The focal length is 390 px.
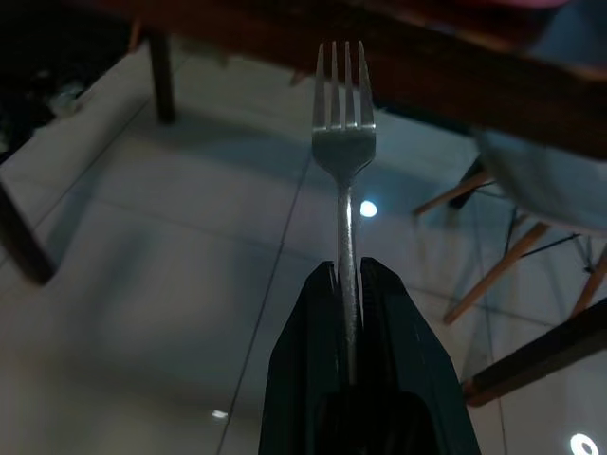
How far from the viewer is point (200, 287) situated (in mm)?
870

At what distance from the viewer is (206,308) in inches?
33.22

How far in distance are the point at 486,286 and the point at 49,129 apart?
1.21 meters

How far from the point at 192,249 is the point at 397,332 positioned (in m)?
0.90

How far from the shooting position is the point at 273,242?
986 mm

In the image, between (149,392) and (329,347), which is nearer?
(329,347)

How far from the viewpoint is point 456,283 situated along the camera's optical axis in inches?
38.87

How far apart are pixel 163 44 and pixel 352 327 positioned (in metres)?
1.07

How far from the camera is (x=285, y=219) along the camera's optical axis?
3.436 feet

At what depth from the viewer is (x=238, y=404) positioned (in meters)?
0.76

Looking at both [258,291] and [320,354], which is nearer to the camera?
[320,354]

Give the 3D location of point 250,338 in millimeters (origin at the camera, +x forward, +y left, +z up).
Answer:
(820, 113, -251)

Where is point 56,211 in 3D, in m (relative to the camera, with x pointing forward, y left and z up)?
(0.919, 0.591, 0.022)

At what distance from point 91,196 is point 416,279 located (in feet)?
2.77

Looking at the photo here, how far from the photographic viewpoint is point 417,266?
1.00 m

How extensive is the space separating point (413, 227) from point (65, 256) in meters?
0.88

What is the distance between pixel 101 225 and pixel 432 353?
98.7 cm

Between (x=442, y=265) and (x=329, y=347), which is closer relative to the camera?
(x=329, y=347)

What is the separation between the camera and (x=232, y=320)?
2.739 ft

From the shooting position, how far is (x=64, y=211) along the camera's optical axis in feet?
3.03

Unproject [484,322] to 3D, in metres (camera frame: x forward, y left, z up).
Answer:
(0.925, -0.434, -0.245)
